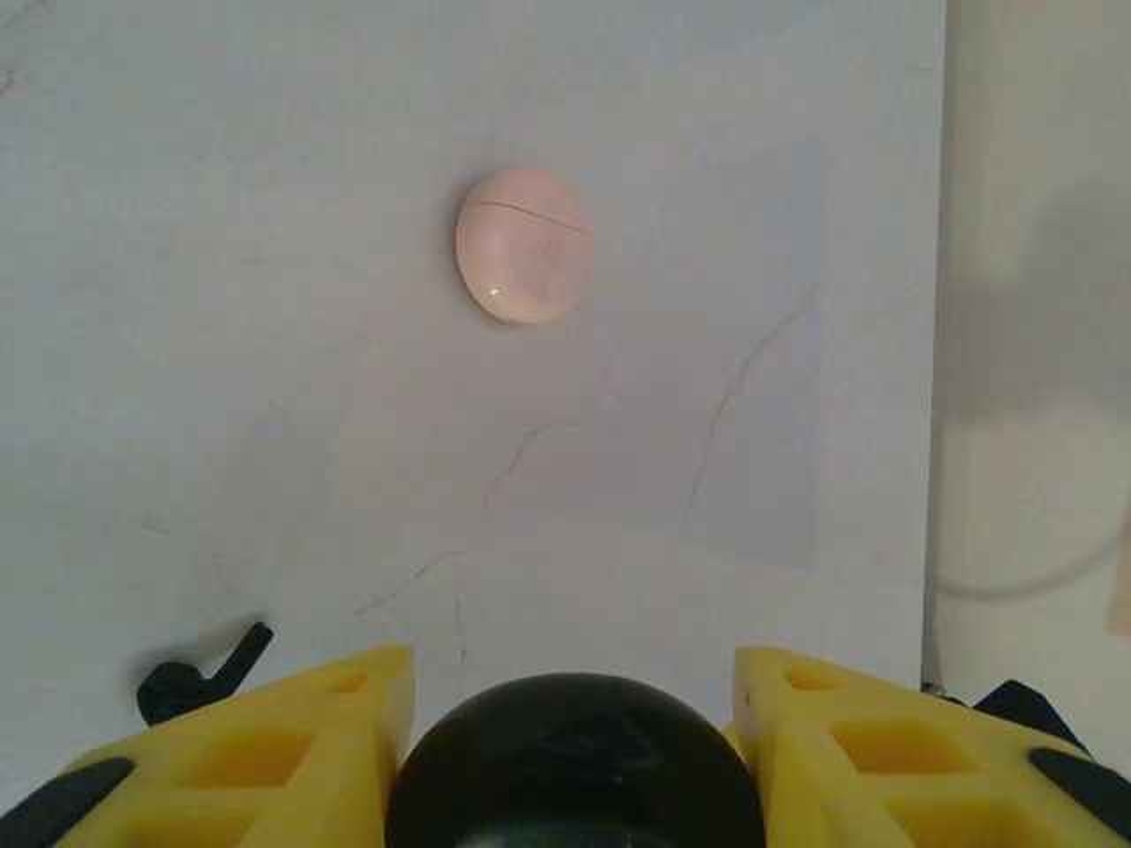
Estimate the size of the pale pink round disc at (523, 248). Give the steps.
Actual size ≈ 4.7 cm
Edge pixels: (523, 168), (523, 324)
Size in the image = 324 - 168 = 156 px
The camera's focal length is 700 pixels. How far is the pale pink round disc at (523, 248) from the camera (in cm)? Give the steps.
Depth = focal length * actual size / size in the image = 700 * 4.7 / 156 = 21.1 cm
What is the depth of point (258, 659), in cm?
18.2
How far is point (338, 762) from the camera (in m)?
0.063
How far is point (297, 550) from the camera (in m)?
0.188
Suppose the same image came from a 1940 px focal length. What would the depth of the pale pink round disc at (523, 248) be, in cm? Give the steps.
Depth = focal length * actual size / size in the image = 1940 * 4.7 / 156 = 58.4 cm
